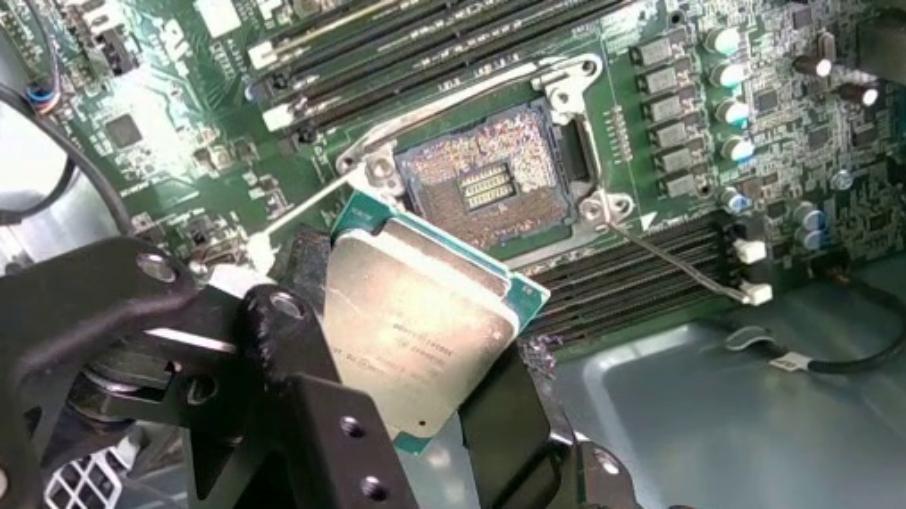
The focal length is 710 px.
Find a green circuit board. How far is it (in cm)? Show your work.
Location: (234, 58)
Edge pixels: (75, 139), (892, 139)
Size in the image = 892 - 75 = 817 px
True size ~ 31.0 cm
Depth = focal length * true size / size in the image = 710 * 31.0 / 817 = 26.9 cm
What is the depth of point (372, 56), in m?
0.250
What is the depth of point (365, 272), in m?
0.143
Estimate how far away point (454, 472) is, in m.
0.289
